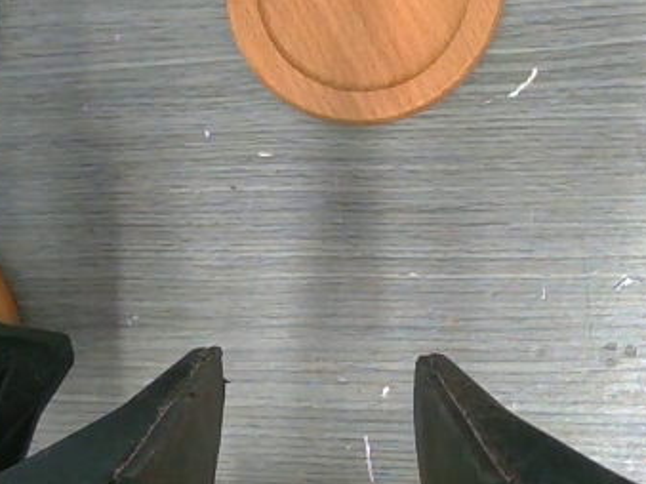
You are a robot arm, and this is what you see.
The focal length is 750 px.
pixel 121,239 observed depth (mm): 267
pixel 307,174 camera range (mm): 255
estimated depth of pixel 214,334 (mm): 264
